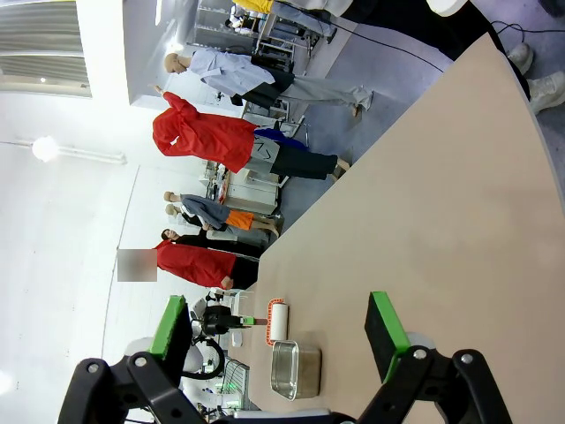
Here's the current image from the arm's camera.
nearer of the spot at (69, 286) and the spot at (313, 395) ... The spot at (313, 395).
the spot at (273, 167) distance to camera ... 2.47 meters.
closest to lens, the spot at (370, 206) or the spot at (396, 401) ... The spot at (396, 401).
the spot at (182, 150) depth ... 2.27 meters.
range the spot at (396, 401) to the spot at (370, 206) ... 0.51 meters.
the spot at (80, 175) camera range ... 4.63 meters.
